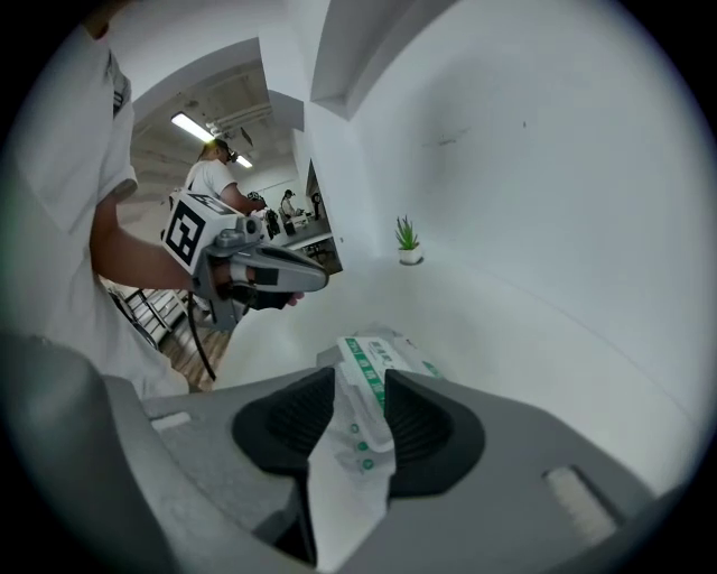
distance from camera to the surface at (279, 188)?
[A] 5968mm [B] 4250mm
[B]

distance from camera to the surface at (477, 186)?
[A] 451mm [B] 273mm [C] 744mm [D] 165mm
[B]

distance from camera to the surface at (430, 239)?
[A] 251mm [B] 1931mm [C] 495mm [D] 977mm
[C]

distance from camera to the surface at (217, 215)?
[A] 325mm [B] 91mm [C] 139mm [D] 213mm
[C]

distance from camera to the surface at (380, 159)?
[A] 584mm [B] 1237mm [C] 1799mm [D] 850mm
[A]

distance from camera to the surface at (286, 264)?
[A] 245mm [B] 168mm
[B]

